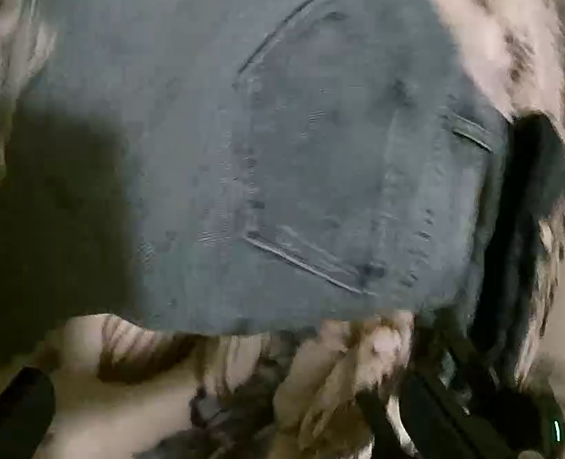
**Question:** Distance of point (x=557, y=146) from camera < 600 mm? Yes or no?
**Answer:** Yes.

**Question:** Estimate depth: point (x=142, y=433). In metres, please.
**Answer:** Roughly 0.177 m.

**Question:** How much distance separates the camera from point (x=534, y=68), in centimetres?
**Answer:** That's 62.2 cm.

